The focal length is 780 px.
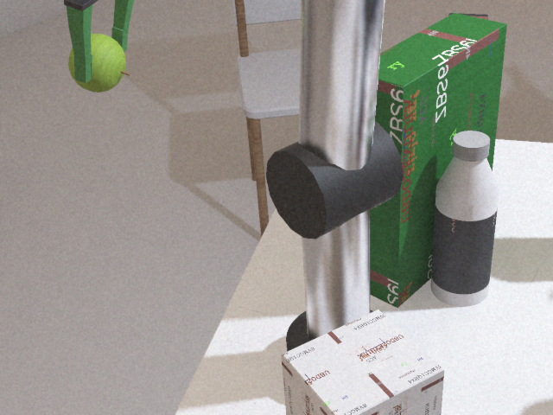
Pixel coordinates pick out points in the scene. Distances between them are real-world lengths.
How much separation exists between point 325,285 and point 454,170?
0.160 m

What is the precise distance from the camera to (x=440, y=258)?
2.303 feet

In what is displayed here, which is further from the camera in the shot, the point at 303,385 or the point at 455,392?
the point at 455,392

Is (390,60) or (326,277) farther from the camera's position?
(390,60)

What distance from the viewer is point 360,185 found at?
21.08 inches

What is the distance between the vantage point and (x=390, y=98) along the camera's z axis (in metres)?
0.612

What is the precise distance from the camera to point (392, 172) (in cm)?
55.1

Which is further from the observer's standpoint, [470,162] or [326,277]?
[470,162]

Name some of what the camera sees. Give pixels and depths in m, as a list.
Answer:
- bottle (465, 223): 0.666 m

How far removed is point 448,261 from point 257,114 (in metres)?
1.496

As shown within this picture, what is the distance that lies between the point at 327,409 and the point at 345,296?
5.52 inches

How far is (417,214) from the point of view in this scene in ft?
2.255

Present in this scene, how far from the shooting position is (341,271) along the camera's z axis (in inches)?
22.82

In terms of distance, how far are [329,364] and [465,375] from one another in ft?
0.656

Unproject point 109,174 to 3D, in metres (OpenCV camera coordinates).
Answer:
(-0.605, -0.120, 2.820)

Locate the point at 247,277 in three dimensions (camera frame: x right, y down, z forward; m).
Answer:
(-0.029, 0.069, 0.775)

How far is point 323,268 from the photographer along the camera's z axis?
58.1 centimetres

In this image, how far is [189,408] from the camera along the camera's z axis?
63.6 cm
